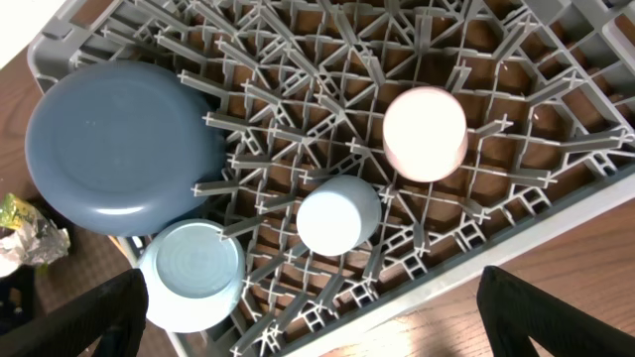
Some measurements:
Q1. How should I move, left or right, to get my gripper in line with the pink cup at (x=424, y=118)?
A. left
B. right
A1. B

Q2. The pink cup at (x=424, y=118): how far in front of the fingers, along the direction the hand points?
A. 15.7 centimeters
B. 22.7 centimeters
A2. A

